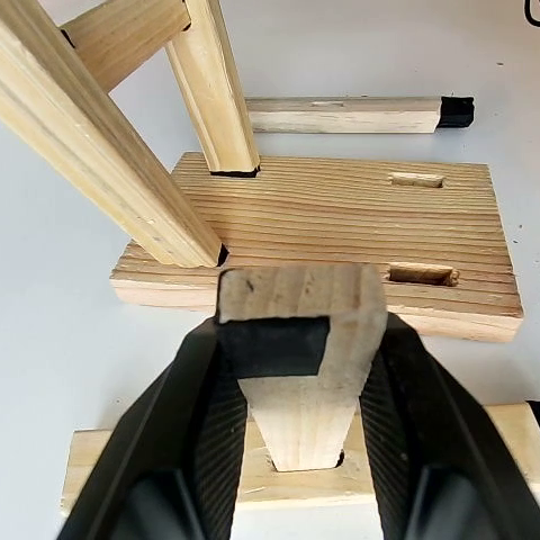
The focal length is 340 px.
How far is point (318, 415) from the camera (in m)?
0.091
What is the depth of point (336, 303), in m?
0.064
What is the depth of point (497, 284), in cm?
18.6
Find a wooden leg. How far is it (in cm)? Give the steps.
Location: (198, 53)
Endpoints: (183, 96), (239, 81)
Apparent span = √((239 - 183)² + (96 - 81)²) = 58 px
Actual span ≈ 3.7 cm
Distance from the camera = focal length × actual span / apparent span = 340 × 3.7 / 58 = 21.7 cm
